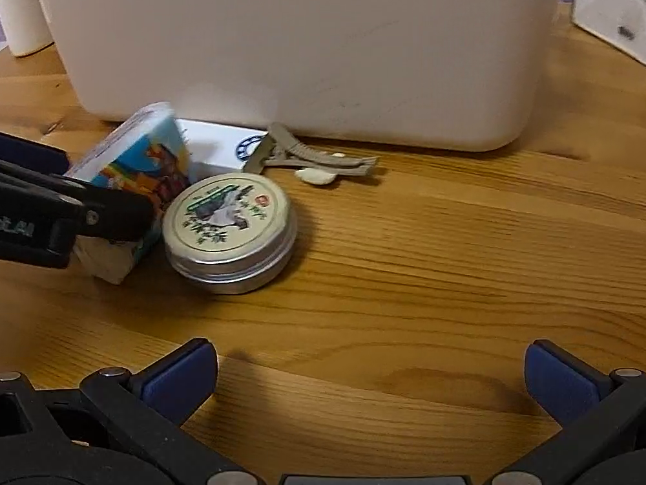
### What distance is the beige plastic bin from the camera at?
18 cm.

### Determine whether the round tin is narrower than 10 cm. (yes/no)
Yes.

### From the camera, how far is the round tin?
18 cm.

